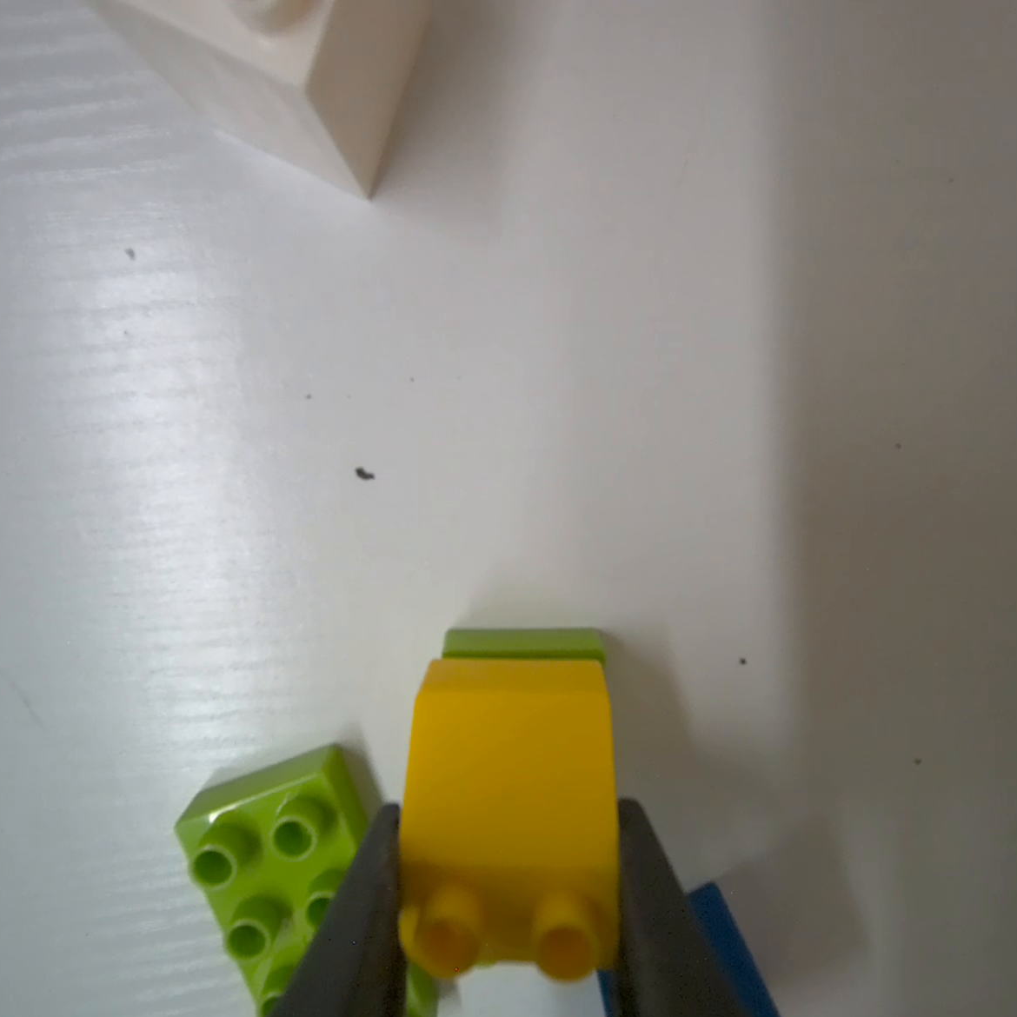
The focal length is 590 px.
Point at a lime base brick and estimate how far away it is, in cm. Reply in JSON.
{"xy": [525, 642], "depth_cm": 11.3}
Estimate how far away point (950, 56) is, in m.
0.103
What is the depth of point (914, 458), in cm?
11.6
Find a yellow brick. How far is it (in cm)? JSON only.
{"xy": [511, 741], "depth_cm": 9.1}
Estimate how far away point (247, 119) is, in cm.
8.6
